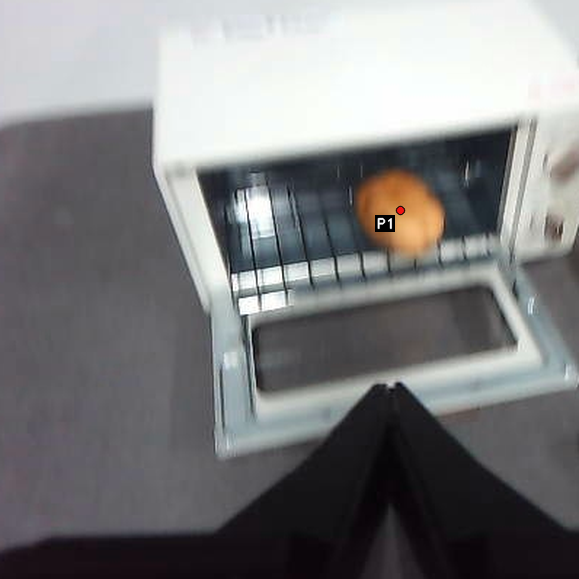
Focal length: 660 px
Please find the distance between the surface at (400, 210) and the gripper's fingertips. 422 mm.
